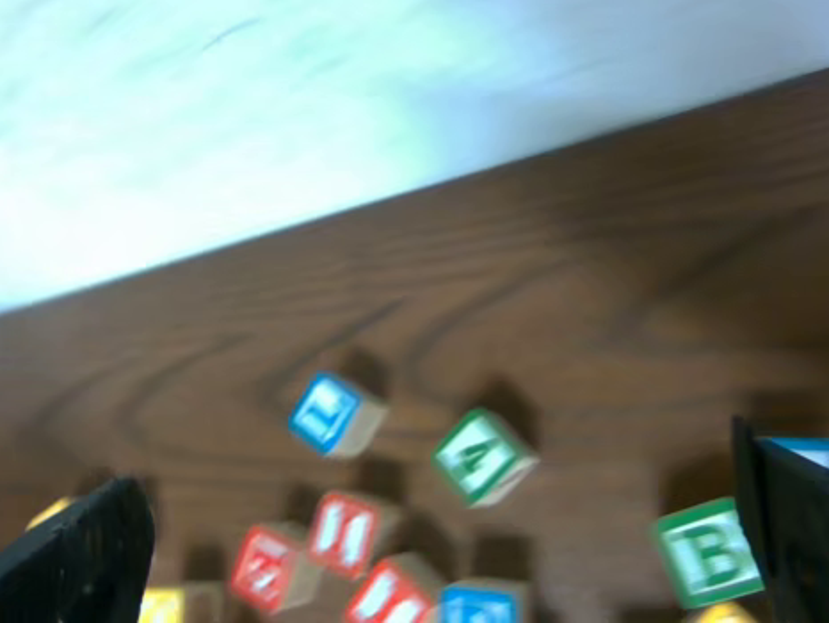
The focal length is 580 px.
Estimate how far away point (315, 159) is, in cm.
30.4
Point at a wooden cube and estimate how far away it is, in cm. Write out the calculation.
Location: (274, 581)
Opposite edges: (237, 556), (319, 579)
Apparent span = √((319 - 237)² + (579 - 556)²) = 85 px
Real span ≈ 4.1 cm
Distance = focal length × real span / apparent span = 580 × 4.1 / 85 = 28.0 cm
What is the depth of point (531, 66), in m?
0.250
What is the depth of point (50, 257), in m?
0.385
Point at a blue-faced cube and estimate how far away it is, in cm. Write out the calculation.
Location: (337, 417)
Opposite edges: (301, 397), (371, 440)
Apparent span = √((371 - 301)² + (440 - 397)²) = 82 px
Real span ≈ 4.2 cm
Distance = focal length × real span / apparent span = 580 × 4.2 / 82 = 29.7 cm
